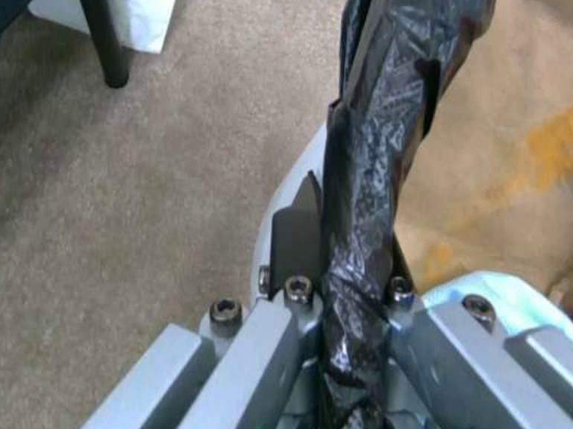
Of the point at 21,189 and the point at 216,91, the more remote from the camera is the point at 216,91.
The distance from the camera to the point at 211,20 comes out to 0.463 meters.
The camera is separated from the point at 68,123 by 0.398 meters.
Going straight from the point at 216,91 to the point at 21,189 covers 0.223 meters.
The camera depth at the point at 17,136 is 0.383 meters.
